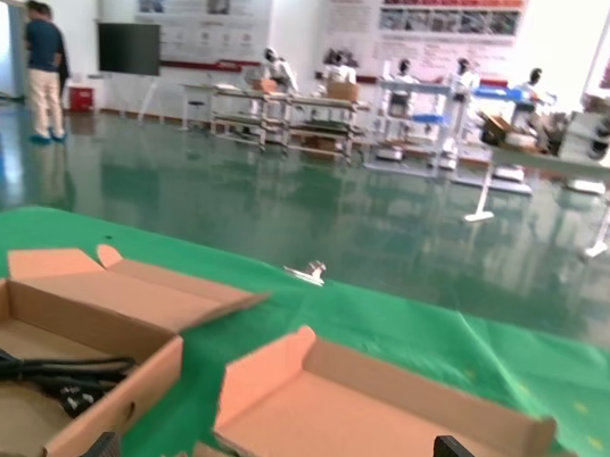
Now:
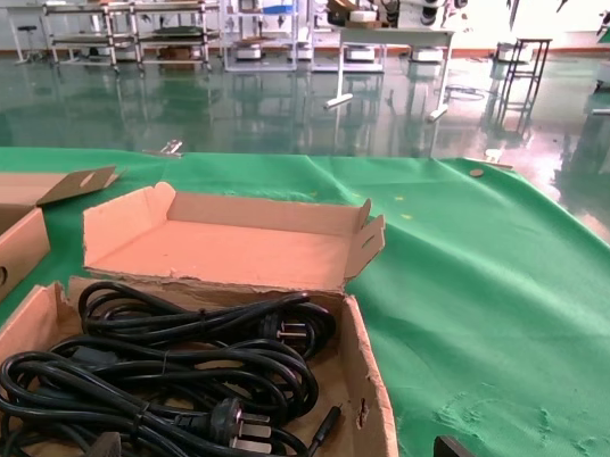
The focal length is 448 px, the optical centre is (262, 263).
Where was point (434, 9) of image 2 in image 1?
[605, 144]
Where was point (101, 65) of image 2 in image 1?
[250, 143]
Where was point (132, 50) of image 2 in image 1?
[280, 134]
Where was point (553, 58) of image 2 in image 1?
out of view
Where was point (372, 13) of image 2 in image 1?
[531, 138]
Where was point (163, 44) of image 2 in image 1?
[309, 134]
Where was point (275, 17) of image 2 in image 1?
[423, 125]
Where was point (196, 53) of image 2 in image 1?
[338, 146]
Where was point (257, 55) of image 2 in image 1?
[398, 156]
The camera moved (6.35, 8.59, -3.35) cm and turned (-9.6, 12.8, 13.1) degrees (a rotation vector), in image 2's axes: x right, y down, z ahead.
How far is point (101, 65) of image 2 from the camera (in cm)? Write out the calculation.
Match in image 1: (250, 143)
Lens distortion: small
Without the rotation = (250, 143) rotated by (9.6, -12.8, -13.1) degrees = (105, 70)
Parallax in y = 70 - 65 = 5 px, too small to triangulate
Depth by eye ≈ 501.0 cm
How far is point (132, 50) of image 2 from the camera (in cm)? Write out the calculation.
Match in image 1: (280, 134)
Lens distortion: small
Without the rotation = (280, 134) rotated by (9.6, -12.8, -13.1) degrees = (135, 55)
Parallax in y = 55 - 50 = 5 px, too small to triangulate
Depth by eye ≈ 499.8 cm
